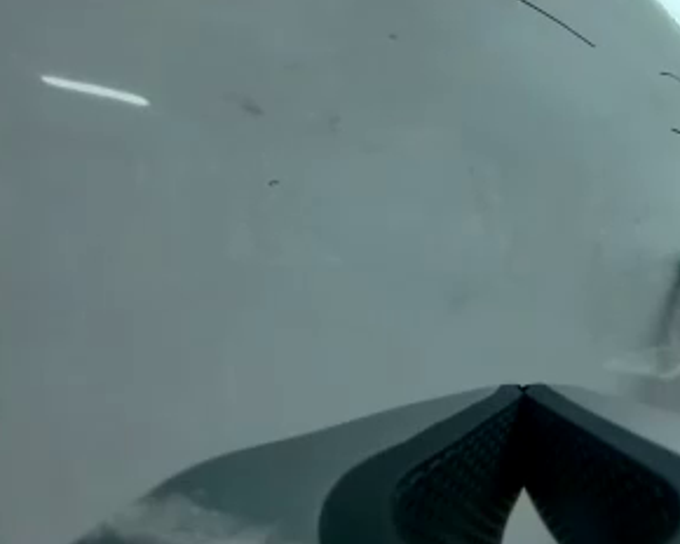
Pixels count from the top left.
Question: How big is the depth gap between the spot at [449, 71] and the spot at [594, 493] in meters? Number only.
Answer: 0.071

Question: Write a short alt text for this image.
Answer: A dark two-fingered gripper with its tips together in front of a smudged, pale grey-green surface.

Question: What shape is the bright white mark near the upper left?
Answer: It is a thin, nearly straight streak that slants slightly downward to the right.

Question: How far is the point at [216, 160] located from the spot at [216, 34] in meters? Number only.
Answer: 0.046

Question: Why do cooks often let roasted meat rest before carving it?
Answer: Resting helps the meat hold on to its juices, so less runs out when it is cut.

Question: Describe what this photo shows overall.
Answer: A pale grey-green surface fills most of the view, with a few smudges, small dark marks and a bright streak of reflected light. At the bottom right, a dark gripper with two textured fingers points into the scene. Its fingertips meet at the top, and a shadowy area spreads out beside them.

